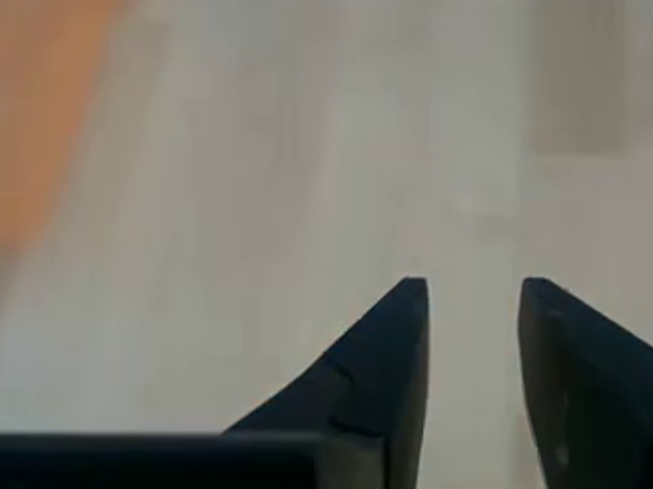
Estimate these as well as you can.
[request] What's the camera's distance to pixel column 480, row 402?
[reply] 25.5 cm from the camera.
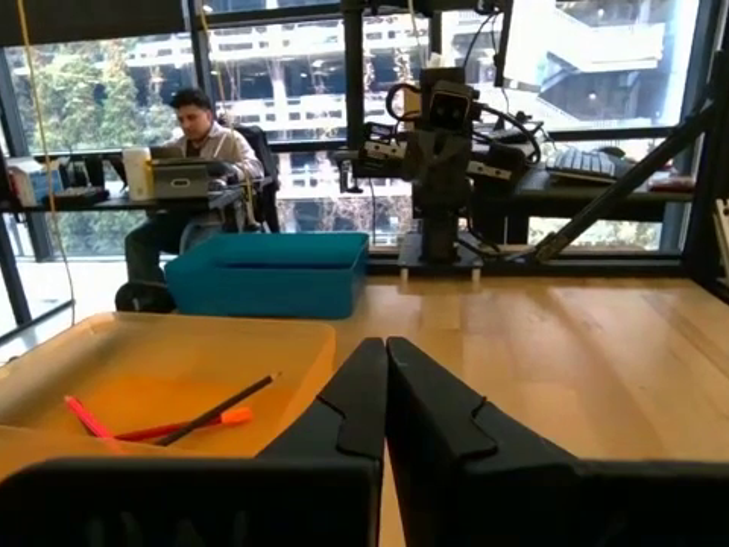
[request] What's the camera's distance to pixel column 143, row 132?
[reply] 334.5 cm from the camera.
